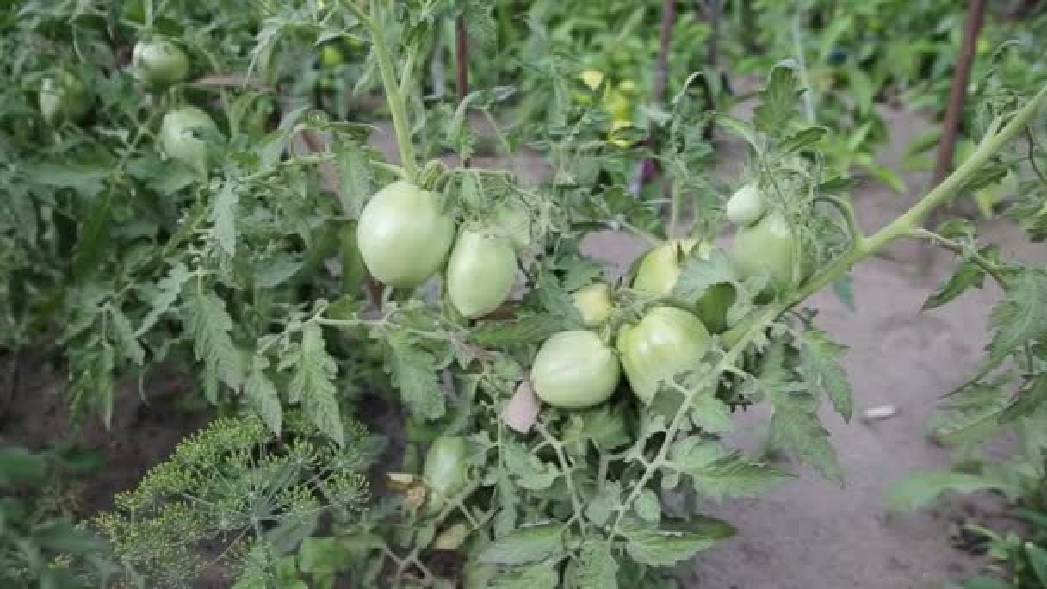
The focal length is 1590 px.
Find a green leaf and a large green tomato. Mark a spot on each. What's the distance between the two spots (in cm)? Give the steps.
Green leaf: at (317, 384), depth ≈ 93.6 cm
Large green tomato: at (403, 235), depth ≈ 89.7 cm
Difference across the image ≈ 10.2 cm
Depth difference = 93.6 − 89.7 = 3.9 cm
Total distance = √(difference across the image² + depth difference²) = √(10.2² + 3.9²) = 10.9 cm
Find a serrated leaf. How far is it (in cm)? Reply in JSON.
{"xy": [932, 488], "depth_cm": 120.3}
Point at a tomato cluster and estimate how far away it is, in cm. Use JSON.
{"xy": [665, 316], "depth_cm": 92.2}
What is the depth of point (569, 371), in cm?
92.7
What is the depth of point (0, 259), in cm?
125.6
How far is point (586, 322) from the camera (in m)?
0.967
